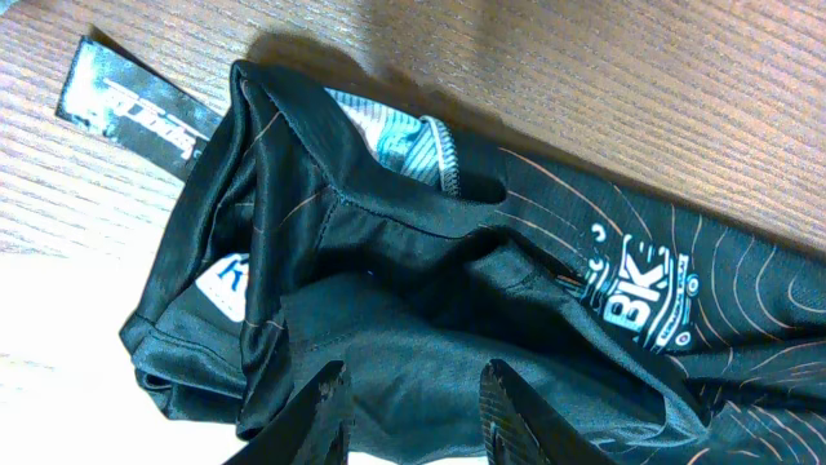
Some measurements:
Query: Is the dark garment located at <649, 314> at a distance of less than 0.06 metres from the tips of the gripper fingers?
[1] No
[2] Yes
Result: [1]
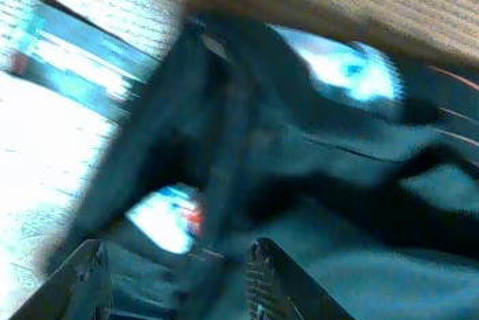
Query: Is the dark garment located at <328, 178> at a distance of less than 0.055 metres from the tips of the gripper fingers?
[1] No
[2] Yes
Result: [1]
